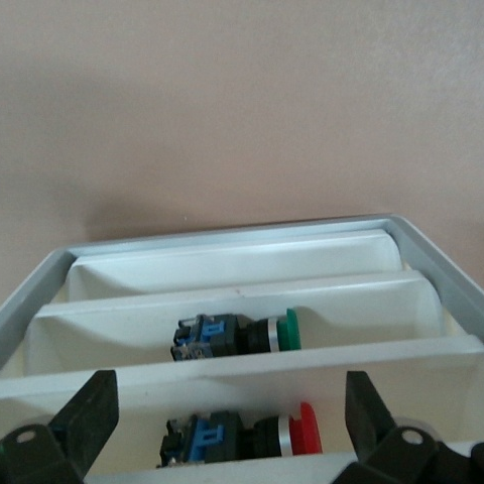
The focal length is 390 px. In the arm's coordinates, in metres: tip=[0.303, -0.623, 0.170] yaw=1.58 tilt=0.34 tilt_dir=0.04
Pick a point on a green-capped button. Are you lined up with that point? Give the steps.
Green-capped button: pixel (237, 336)
Going straight down, the gripper lands at: (231, 394)
Offset right in the picture ≈ -0.001 m
Offset up in the picture ≈ -0.025 m (measured in the arm's xy plane; from this camera angle, the point appears above the landing spot)
Picture right, in the arm's axes = (cos(yaw), sin(yaw)) = (cos(1.58), sin(1.58)) = (-0.009, 1.000)
Picture up, in the arm's axes = (-sin(yaw), cos(yaw)) = (-1.000, -0.009)
Move = offset right · picture right + offset up · picture up = -0.001 · (-0.009, 1.000) + (-0.025) · (-1.000, -0.009) = (0.025, -0.001) m
New position = tip + move = (0.303, -0.623) + (0.025, -0.001) = (0.328, -0.624) m
Distance to move = √(0.025² + (-0.001)²) = 0.025 m
Lined up (within 0.02 m)? 0.025 ≥ 0.02, so no
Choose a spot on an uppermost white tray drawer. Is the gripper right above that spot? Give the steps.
Uppermost white tray drawer: pixel (233, 264)
Going straight down, the gripper lands at: (231, 394)
Offset right in the picture ≈ -0.006 m
Offset up in the picture ≈ -0.017 m (measured in the arm's xy plane; from this camera angle, the point appears above the landing spot)
Picture right, in the arm's axes = (cos(yaw), sin(yaw)) = (cos(1.58), sin(1.58)) = (-0.009, 1.000)
Picture up, in the arm's axes = (-sin(yaw), cos(yaw)) = (-1.000, -0.009)
Move = offset right · picture right + offset up · picture up = -0.006 · (-0.009, 1.000) + (-0.017) · (-1.000, -0.009) = (0.017, -0.006) m
New position = tip + move = (0.303, -0.623) + (0.017, -0.006) = (0.320, -0.629) m
Distance to move = √(0.017² + (-0.006)²) = 0.018 m
Lined up (within 0.02 m)? 0.018 < 0.02, so yes
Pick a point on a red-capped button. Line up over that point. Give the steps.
Red-capped button: pixel (243, 436)
Going straight down, the gripper lands at: (231, 394)
Offset right in the picture ≈ 0.004 m
Offset up in the picture ≈ -0.040 m
Picture right, in the arm's axes = (cos(yaw), sin(yaw)) = (cos(1.58), sin(1.58)) = (-0.009, 1.000)
Picture up, in the arm's axes = (-sin(yaw), cos(yaw)) = (-1.000, -0.009)
Move = offset right · picture right + offset up · picture up = 0.004 · (-0.009, 1.000) + (-0.040) · (-1.000, -0.009) = (0.040, 0.004) m
New position = tip + move = (0.303, -0.623) + (0.040, 0.004) = (0.343, -0.619) m
Distance to move = √(0.040² + 0.004²) = 0.040 m
Lined up before moving (within 0.02 m)? 0.040 ≥ 0.02, so no
